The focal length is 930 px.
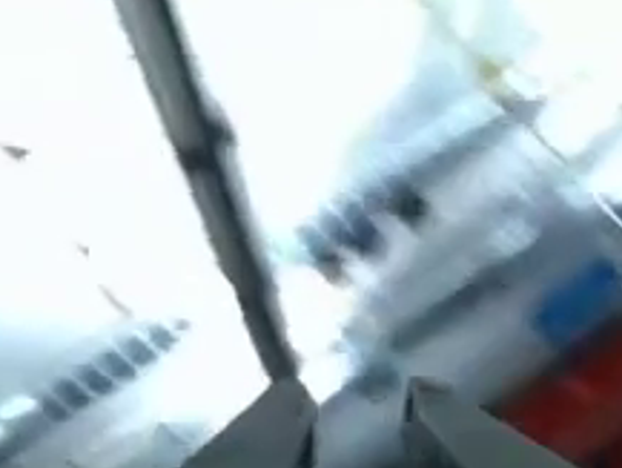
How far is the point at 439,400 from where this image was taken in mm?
98

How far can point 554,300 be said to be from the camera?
4.291 m

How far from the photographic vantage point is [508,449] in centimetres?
8.4

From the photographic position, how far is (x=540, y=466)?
0.265ft
